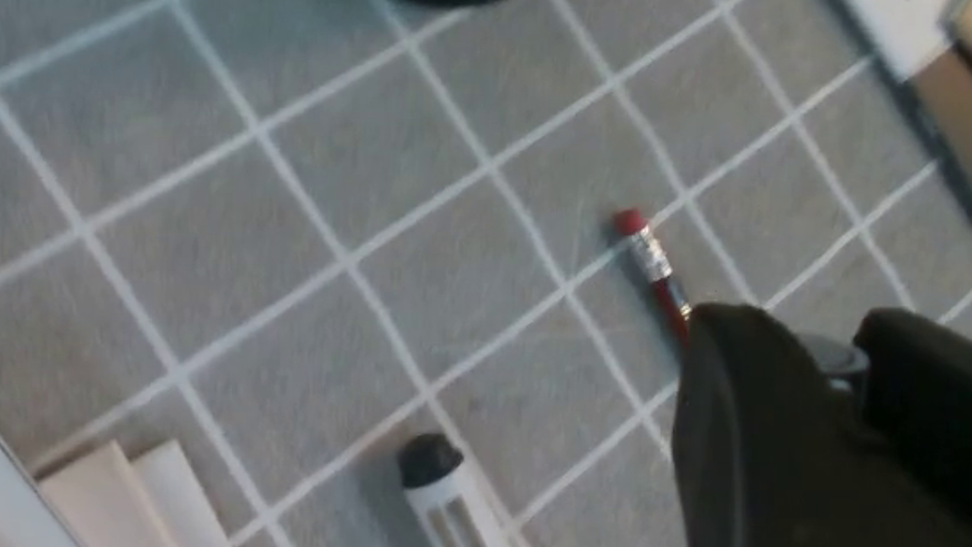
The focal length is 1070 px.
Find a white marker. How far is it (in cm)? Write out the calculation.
Location: (450, 505)
Endpoints: (422, 529), (486, 497)
Apparent span = √((486 − 422)² + (529 − 497)²) = 72 px
True span ≈ 1.6 cm
Depth = focal length × true span ÷ apparent span = 1070 × 1.6 ÷ 72 = 23.8 cm
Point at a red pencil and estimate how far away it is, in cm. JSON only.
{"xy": [654, 266], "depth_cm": 28.2}
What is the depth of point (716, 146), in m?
0.302
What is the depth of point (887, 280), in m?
0.316
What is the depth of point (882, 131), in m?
0.325
